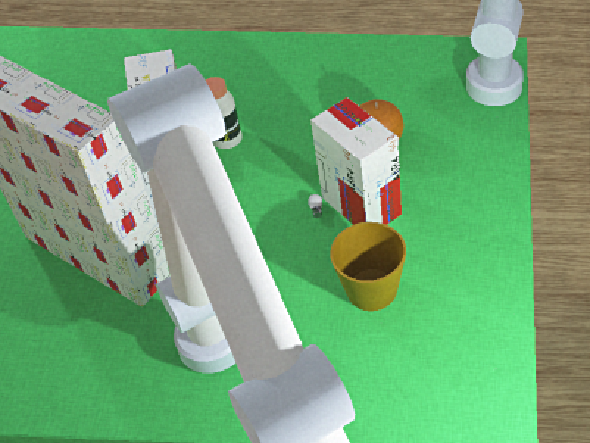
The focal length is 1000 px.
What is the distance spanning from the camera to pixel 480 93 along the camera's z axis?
1420 millimetres

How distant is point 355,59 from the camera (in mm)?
1528

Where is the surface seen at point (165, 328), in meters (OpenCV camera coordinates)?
(-0.155, 0.130, 1.260)

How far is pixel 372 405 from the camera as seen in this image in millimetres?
1158

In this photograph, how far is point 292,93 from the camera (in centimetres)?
149.6

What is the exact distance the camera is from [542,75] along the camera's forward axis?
2.45 meters

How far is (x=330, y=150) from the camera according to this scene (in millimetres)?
1250

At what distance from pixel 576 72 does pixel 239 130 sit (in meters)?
1.30

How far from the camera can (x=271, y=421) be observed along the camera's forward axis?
0.70 meters

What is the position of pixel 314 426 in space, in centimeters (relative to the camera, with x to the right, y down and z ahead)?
(1.4, 14.2, 70.6)

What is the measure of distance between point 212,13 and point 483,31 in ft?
4.93

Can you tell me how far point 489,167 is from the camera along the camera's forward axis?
1.36 meters

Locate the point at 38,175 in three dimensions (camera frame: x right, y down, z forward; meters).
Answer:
(-0.286, -0.052, 1.184)

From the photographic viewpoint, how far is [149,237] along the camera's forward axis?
1232 millimetres

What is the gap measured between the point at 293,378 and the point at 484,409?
49.0 cm

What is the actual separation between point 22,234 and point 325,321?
0.43m
